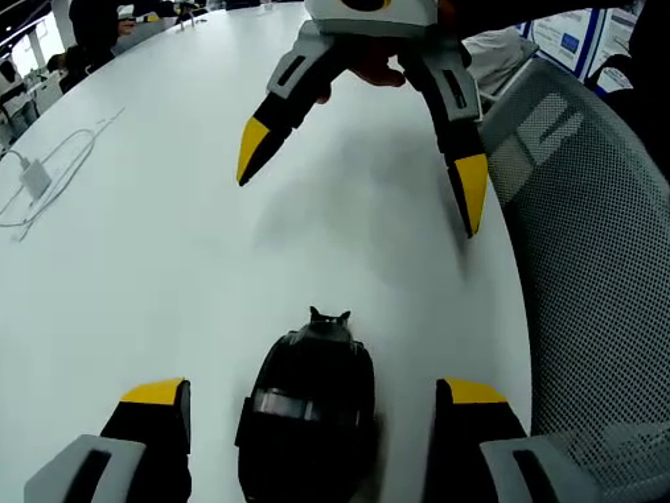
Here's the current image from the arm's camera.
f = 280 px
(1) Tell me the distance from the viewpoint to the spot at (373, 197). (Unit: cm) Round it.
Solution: 25 centimetres.
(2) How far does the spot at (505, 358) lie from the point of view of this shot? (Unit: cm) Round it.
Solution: 17 centimetres.
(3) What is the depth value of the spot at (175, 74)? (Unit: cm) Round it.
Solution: 43 centimetres.
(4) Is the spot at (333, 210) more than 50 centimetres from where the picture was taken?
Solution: No.
